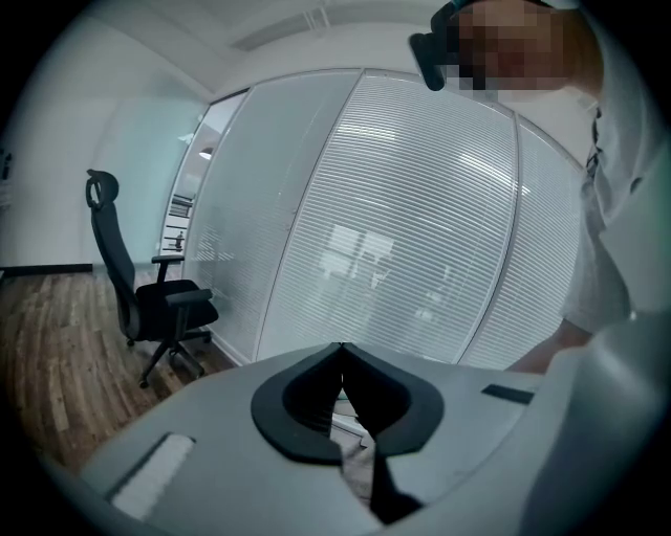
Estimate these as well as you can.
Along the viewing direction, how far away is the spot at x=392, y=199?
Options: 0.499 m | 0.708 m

0.708 m

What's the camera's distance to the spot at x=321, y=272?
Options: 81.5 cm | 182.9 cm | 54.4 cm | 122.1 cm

81.5 cm

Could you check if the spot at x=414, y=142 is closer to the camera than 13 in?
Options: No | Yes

No

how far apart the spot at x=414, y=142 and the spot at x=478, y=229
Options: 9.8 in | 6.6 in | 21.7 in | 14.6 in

21.7 in

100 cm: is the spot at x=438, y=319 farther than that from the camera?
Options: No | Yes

No

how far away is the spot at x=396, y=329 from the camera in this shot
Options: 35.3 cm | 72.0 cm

72.0 cm

